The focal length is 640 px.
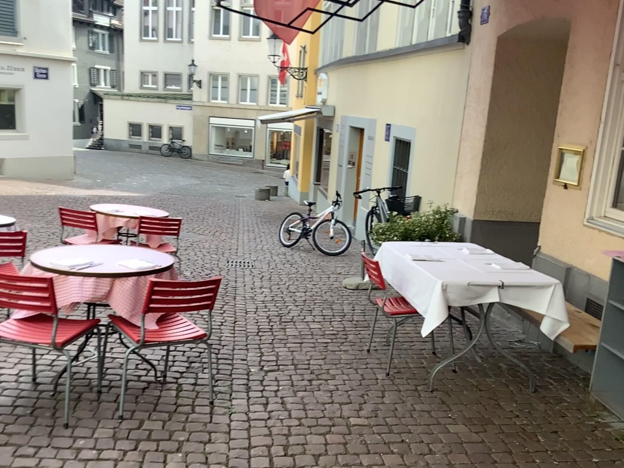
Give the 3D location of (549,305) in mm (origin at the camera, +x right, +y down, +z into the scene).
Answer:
(1403, 426, 3838)

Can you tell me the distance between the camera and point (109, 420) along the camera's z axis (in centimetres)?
333

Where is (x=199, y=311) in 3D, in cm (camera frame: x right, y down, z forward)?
(-59, 41, 333)

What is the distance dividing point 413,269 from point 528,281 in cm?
70

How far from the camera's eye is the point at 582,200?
15.0 feet

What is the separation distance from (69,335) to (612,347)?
2948mm

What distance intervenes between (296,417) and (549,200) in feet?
8.56

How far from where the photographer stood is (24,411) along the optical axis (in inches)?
131

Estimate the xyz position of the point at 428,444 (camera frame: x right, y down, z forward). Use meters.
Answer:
(0.60, 1.08, 3.29)

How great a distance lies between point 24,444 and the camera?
9.72ft

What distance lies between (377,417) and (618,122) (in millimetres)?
2640

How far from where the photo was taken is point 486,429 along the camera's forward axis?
3521 millimetres

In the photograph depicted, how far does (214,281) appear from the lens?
346cm

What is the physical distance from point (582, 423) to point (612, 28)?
2602 mm

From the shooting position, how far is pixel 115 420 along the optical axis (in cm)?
333

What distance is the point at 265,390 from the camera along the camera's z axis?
12.8 feet

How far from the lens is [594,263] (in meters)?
4.39
